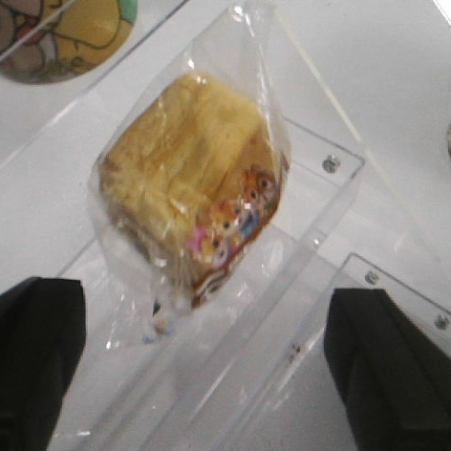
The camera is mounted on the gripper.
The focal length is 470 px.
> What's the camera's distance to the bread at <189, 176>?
165 mm.
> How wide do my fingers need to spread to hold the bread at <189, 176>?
65 mm.
